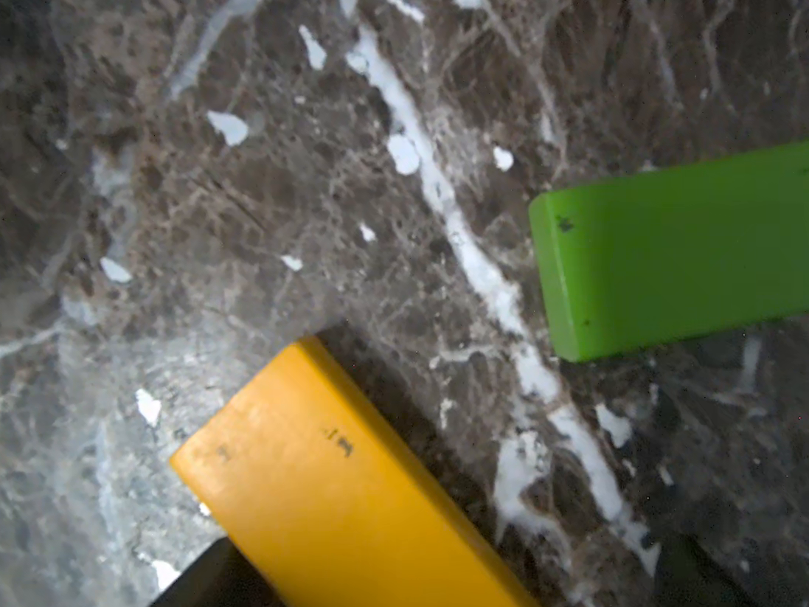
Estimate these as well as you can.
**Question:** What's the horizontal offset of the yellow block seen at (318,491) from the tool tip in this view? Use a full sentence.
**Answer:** Taken left-right from the claw, the yellow block seen at (318,491) is located 2.2cm to the left.

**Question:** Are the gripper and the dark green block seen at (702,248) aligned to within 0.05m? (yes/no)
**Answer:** no

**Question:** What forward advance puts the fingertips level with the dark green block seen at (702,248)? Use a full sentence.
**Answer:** Moving straight along its axis, the tool tip reaches the level of the dark green block seen at (702,248) after 2.2cm.

